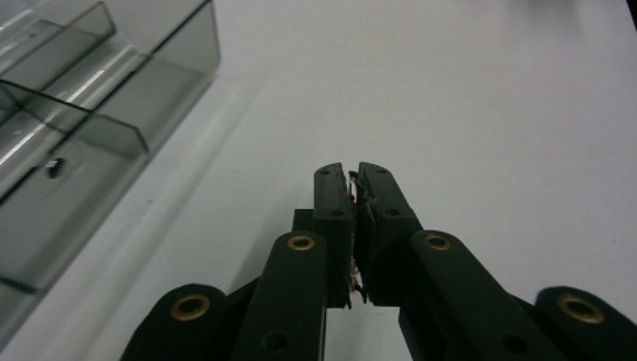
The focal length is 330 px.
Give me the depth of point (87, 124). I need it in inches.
3.8 inches
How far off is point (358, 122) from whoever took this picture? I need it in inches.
6.6 inches
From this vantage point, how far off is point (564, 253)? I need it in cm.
14.3 centimetres
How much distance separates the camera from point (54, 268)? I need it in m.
0.108 metres
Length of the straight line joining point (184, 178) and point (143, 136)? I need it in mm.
23 millimetres
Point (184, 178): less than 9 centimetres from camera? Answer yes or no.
no
